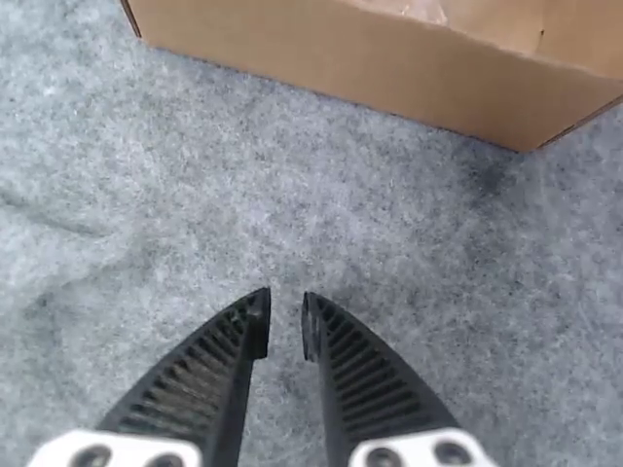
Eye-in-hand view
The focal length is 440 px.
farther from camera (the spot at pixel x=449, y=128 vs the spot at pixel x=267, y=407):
the spot at pixel x=449, y=128
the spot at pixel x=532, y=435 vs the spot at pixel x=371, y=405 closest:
the spot at pixel x=371, y=405
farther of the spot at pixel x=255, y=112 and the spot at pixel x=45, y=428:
the spot at pixel x=255, y=112
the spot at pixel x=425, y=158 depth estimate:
168 millimetres
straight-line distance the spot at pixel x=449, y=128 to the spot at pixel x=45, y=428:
171 millimetres
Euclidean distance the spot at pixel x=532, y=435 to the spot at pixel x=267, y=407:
92 millimetres
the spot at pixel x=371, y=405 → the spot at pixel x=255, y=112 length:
117 millimetres
